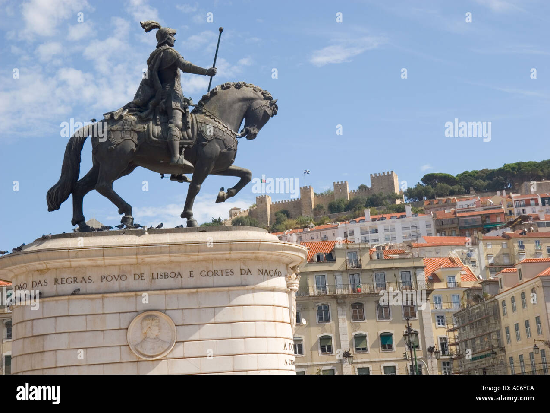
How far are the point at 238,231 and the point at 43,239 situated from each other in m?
3.62

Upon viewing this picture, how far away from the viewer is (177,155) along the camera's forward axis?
560 inches

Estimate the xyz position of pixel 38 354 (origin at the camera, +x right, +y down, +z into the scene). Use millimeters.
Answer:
(-4174, 2604, 13009)

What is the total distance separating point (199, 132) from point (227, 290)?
11.0 feet

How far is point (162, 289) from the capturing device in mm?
13243

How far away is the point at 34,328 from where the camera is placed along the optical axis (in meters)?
13.2

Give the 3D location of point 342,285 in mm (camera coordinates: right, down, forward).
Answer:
(5018, 5833, 54686)

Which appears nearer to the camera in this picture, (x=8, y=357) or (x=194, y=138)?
(x=194, y=138)

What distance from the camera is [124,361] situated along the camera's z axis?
1281 centimetres

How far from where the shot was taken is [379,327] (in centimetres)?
5287

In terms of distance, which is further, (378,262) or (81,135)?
(378,262)

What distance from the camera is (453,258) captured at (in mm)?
71433

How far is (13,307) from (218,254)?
13.2ft

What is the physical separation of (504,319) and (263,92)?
1758 inches

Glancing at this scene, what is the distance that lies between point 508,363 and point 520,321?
12.7 ft

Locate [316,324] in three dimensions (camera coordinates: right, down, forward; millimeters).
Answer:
(2999, 8457, 52905)

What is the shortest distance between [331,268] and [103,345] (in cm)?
4321

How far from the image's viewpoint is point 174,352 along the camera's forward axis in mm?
12876

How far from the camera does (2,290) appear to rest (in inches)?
1928
